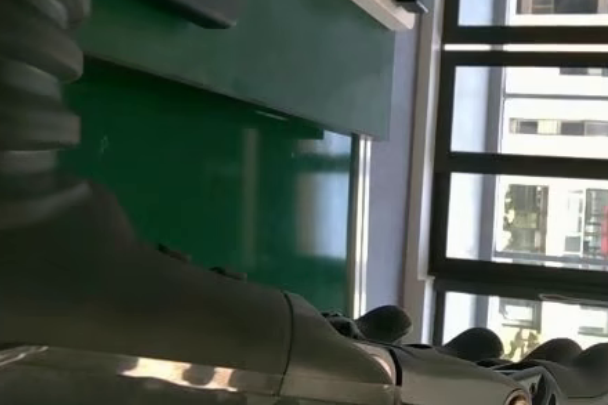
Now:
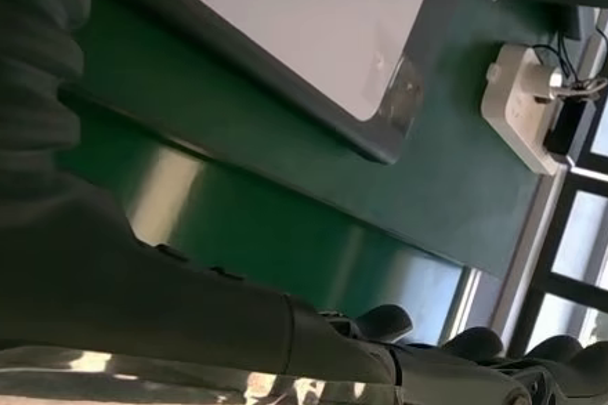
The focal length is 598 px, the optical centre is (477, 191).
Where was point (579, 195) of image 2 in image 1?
[459, 70]
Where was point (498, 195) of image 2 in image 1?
[362, 58]
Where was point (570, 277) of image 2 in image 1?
[470, 152]
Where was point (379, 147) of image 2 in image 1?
[213, 9]
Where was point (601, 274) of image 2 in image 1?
[500, 144]
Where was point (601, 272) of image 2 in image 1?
[500, 142]
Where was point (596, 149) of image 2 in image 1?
[464, 21]
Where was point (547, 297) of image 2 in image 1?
[454, 176]
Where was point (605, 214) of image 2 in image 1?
[490, 85]
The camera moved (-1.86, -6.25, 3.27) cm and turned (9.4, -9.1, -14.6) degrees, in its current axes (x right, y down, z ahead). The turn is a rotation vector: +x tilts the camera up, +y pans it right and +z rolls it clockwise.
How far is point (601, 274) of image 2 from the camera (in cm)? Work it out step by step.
In image 1: (500, 144)
Lens distortion: small
With the camera's turn undone = (500, 144) rotated by (-9.4, 9.1, 14.6) degrees = (595, 261)
Disparity in y = 261 - 274 = -13 px
Pixels from centre = 261 - 191 = 70 px
Depth = (focal length * move down - pixels from centre * move ahead) / disparity = (598 * (-6.25) - 70 * 3.27) / (-13) = (-3737.5 - 228.9) / (-13) = -3966.4 / (-13) = 305.1 cm
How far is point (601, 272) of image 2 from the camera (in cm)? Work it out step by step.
In image 1: (500, 142)
Lens distortion: small
With the camera's turn undone = (500, 142) rotated by (-9.4, 9.1, 14.6) degrees = (595, 259)
Disparity in y = 259 - 272 = -13 px
Pixels from centre = 259 - 191 = 68 px
Depth = (focal length * move down - pixels from centre * move ahead) / disparity = (598 * (-6.25) - 68 * 3.27) / (-13) = (-3737.5 - 222.36) / (-13) = -3959.86 / (-13) = 304.6 cm
